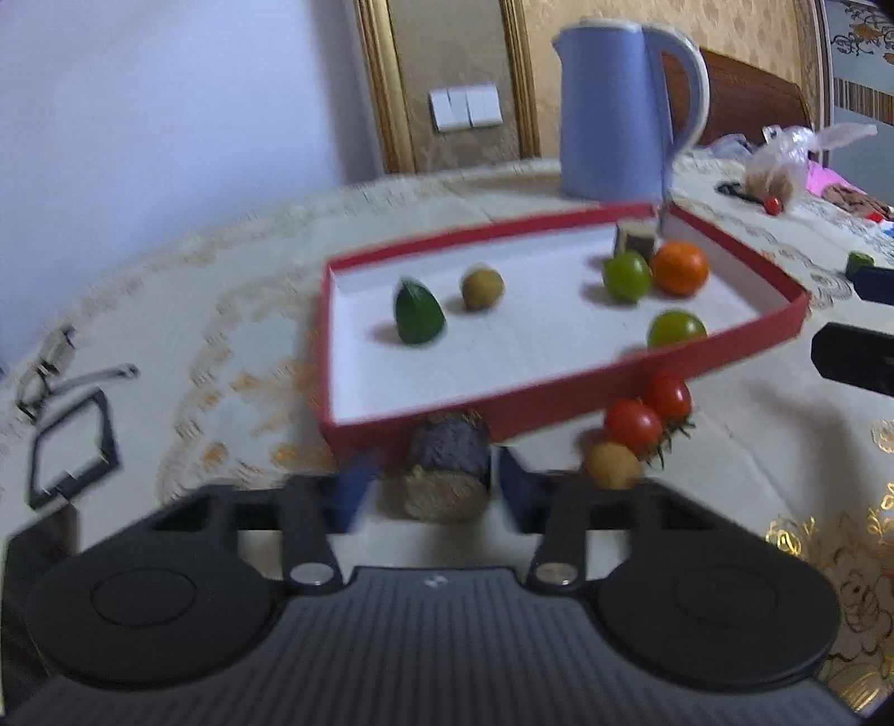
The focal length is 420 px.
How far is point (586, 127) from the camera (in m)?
0.41
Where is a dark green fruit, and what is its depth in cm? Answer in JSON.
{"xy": [420, 321], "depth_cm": 24.9}
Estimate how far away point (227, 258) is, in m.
0.47
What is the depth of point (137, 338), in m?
0.34
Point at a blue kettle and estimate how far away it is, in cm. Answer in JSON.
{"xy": [619, 147], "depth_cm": 40.5}
